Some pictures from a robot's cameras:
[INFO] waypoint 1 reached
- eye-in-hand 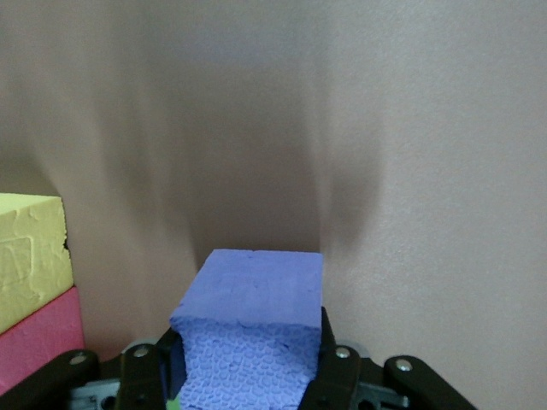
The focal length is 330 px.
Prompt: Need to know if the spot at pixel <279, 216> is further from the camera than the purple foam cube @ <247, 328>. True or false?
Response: True.

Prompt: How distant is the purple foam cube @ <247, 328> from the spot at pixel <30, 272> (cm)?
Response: 13.3

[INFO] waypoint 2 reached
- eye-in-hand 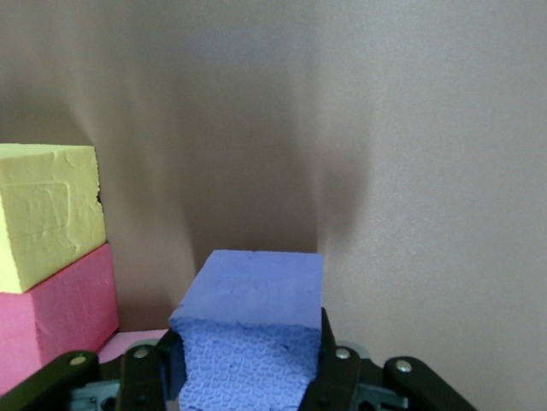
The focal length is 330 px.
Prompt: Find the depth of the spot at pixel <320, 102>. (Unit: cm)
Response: 16.3

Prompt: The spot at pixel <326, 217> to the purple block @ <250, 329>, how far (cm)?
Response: 7.8

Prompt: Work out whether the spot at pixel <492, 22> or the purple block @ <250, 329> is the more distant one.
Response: spot at pixel <492, 22>

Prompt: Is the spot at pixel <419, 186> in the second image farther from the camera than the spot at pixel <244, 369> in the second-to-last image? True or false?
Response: True.

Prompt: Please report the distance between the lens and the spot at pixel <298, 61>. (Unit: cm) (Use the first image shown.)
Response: 15.6

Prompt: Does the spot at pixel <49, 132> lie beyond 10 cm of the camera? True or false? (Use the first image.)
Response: True.

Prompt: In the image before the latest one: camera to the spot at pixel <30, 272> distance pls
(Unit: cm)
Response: 17.5

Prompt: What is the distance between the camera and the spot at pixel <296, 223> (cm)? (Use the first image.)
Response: 17.6

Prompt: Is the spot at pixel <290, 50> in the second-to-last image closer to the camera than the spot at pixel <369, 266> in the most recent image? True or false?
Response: True.

